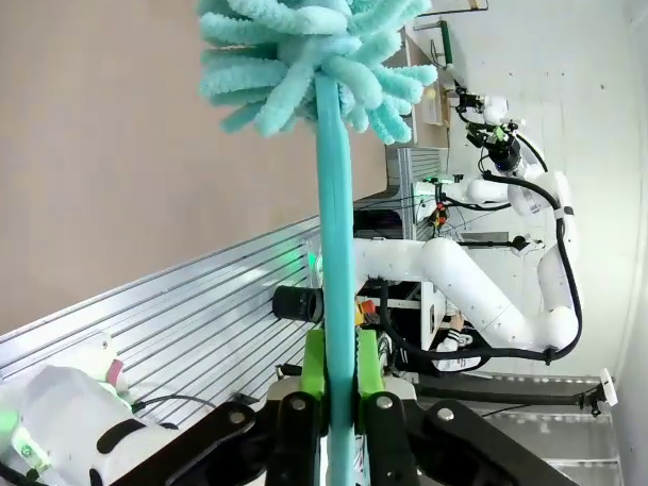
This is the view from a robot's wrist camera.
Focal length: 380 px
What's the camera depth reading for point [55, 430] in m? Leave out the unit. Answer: 0.33
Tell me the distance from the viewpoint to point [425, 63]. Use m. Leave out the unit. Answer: 2.11
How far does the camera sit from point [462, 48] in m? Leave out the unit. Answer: 3.13
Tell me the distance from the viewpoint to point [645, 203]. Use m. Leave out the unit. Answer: 2.58
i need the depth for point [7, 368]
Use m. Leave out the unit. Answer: 0.36
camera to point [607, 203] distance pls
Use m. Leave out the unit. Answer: 2.80
